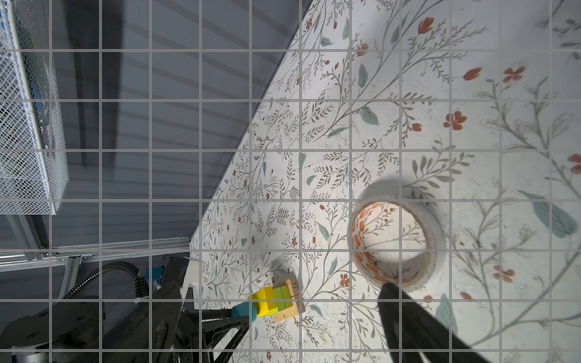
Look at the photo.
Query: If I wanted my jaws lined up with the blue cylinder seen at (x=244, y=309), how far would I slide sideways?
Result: The left/right displacement of the blue cylinder seen at (x=244, y=309) relative to the tool tip is 5.2 cm left.
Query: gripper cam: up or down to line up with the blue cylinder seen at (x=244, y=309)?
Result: Judging by the wrist camera, the tool tip reaches alignment with the blue cylinder seen at (x=244, y=309) by moving down.
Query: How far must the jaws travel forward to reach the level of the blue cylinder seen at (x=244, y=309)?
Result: The axial distance from the jaws to the blue cylinder seen at (x=244, y=309) is 12.7 cm.
